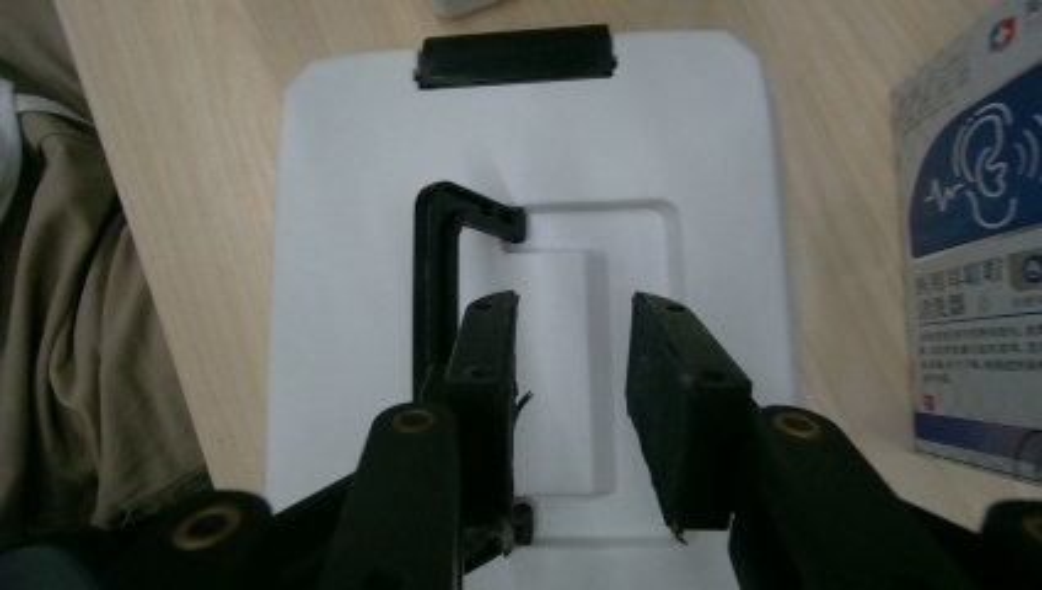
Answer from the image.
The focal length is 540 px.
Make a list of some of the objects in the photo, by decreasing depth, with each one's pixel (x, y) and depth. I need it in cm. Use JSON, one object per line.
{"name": "white plastic case", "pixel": [657, 175], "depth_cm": 17.8}
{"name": "blue and white box", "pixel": [967, 124], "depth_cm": 16.3}

